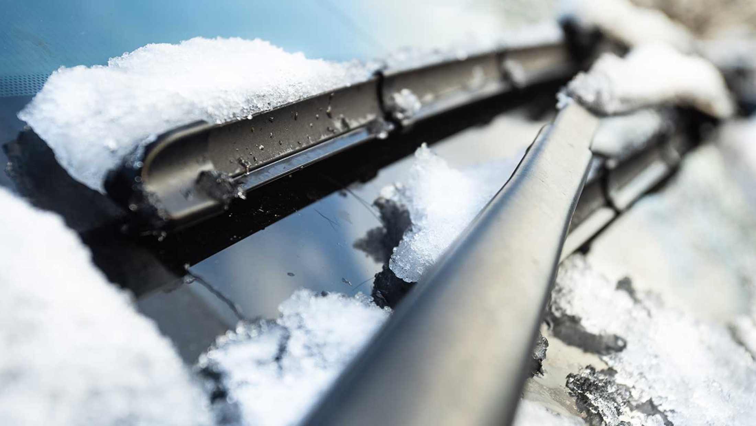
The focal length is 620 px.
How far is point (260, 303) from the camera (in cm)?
15.3
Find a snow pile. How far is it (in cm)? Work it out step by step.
Location: (169, 95)
Opposite edges: (27, 123), (360, 65)
Apparent size = √((360 - 27)² + (123 - 65)²) = 338 px
Actual size ≈ 9.2 cm
Distance = focal length · actual size / apparent size = 620 · 9.2 / 338 = 16.9 cm
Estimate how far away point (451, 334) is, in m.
0.111
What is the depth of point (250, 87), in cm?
18.1
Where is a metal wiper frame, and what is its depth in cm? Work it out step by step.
Location: (309, 133)
Opposite edges: (112, 198), (566, 46)
Apparent size = √((566 - 112)² + (198 - 46)²) = 479 px
Actual size ≈ 14.7 cm
Distance = focal length · actual size / apparent size = 620 · 14.7 / 479 = 19.0 cm
